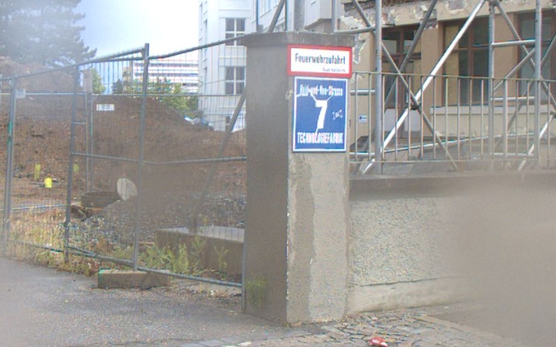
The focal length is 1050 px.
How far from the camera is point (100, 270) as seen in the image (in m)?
9.66

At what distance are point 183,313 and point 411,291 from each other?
1802mm

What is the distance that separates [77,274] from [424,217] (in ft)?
10.8

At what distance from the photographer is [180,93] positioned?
1765 centimetres

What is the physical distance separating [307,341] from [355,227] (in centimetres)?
101

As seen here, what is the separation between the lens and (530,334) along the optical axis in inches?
296

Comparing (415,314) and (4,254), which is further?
(4,254)

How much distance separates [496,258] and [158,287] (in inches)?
109

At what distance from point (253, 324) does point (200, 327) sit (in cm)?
41

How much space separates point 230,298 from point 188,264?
1806mm

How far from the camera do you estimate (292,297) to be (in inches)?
291

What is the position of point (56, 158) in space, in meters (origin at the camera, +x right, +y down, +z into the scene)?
(-6.22, -0.40, 29.13)

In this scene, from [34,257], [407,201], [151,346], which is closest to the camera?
[151,346]

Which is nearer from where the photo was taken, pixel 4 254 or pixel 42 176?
pixel 4 254

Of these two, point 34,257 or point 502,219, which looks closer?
point 502,219

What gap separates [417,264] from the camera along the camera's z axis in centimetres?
825

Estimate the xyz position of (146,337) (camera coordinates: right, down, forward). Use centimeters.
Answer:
(-86, 102, 682)

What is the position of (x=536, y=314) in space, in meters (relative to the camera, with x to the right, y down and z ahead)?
(1.88, 0.99, 8.04)

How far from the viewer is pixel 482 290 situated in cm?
870

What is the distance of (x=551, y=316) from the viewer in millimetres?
8206

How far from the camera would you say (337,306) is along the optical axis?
25.0 ft

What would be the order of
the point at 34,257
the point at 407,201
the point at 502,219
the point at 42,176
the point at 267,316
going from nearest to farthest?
the point at 267,316 → the point at 407,201 → the point at 502,219 → the point at 34,257 → the point at 42,176

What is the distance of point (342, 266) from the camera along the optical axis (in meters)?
7.63
